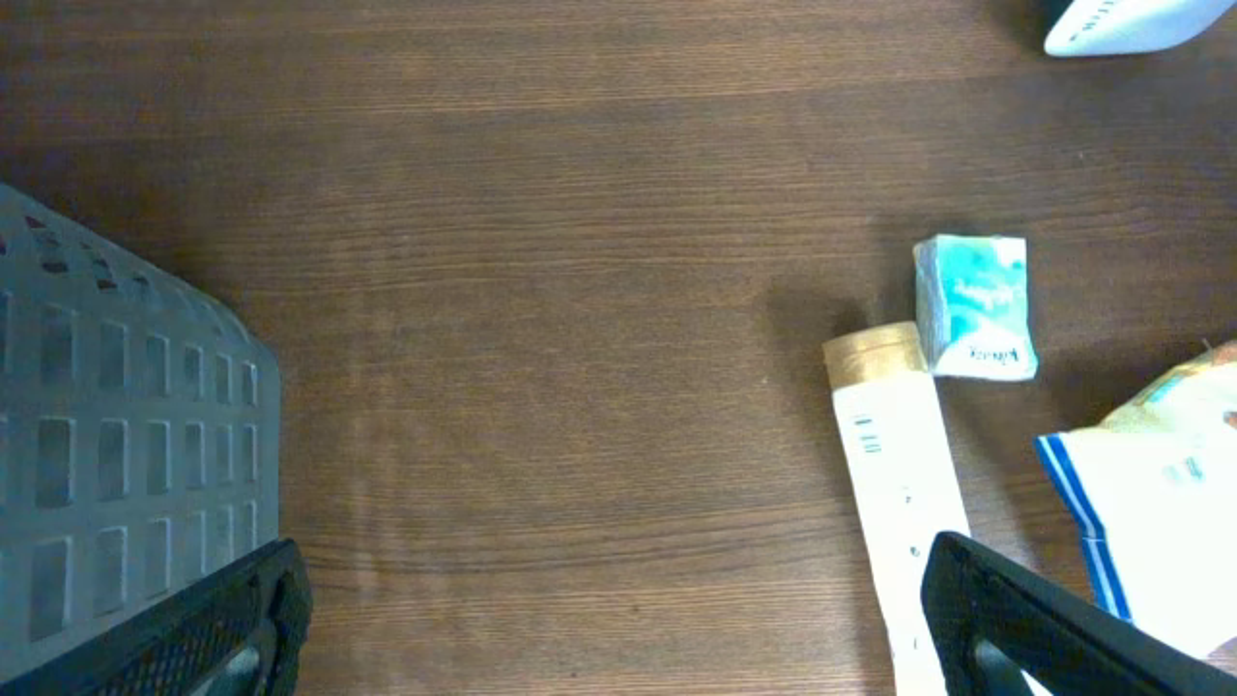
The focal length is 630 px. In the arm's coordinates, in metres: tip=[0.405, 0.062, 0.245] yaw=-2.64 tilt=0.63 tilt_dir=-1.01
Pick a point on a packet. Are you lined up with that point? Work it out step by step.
Packet: at (1141, 470)
Spot straight below the gripper: (639, 489)
Gap right in the picture ≈ 0.238 m
Gap up in the picture ≈ 0.011 m
Picture right, in the arm's axes = (cos(yaw), sin(yaw)) = (cos(-2.64), sin(-2.64)) = (-0.877, -0.481)
Picture up, in the arm's axes = (-sin(yaw), cos(yaw)) = (0.481, -0.877)
Move = gap right · picture right + gap up · picture up = 0.238 · (-0.877, -0.481) + 0.011 · (0.481, -0.877) = (-0.203, -0.124) m
Goal = tip + move = (0.405, 0.062) + (-0.203, -0.124) = (0.202, -0.062) m
Length of the move = √((-0.203)² + (-0.124)²) = 0.238 m
Lined up (within 0.02 m)? 0.238 ≥ 0.02, so no
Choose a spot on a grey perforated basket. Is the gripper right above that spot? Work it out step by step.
Grey perforated basket: at (140, 376)
Spot straight below the gripper: (639, 489)
Gap right in the picture ≈ -0.178 m
Gap up in the picture ≈ 0.044 m
Picture right, in the arm's axes = (cos(yaw), sin(yaw)) = (cos(-2.64), sin(-2.64)) = (-0.877, -0.481)
Picture up, in the arm's axes = (-sin(yaw), cos(yaw)) = (0.481, -0.877)
Move = gap right · picture right + gap up · picture up = -0.178 · (-0.877, -0.481) + 0.044 · (0.481, -0.877) = (0.177, 0.047) m
Goal = tip + move = (0.405, 0.062) + (0.177, 0.047) = (0.582, 0.109) m
Length of the move = √(0.177² + 0.047²) = 0.183 m
Lined up (within 0.02 m)? 0.183 ≥ 0.02, so no
